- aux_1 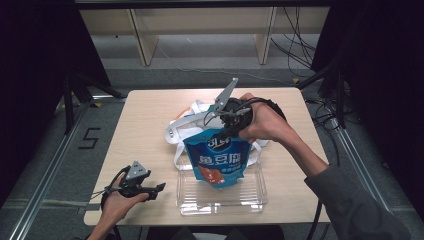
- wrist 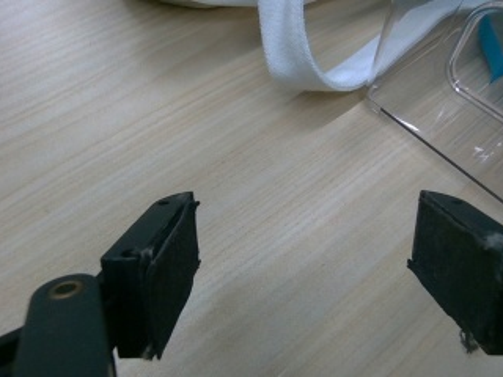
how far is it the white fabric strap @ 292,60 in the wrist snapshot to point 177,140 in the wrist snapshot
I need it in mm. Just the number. 65
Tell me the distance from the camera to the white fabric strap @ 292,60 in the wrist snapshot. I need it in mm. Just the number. 151
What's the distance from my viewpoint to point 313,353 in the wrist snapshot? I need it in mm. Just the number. 114
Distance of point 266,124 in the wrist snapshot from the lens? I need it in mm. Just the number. 164
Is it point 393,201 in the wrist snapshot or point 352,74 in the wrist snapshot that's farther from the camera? point 352,74 in the wrist snapshot
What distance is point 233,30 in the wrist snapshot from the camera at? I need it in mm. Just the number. 201
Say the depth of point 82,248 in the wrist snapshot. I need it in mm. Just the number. 138
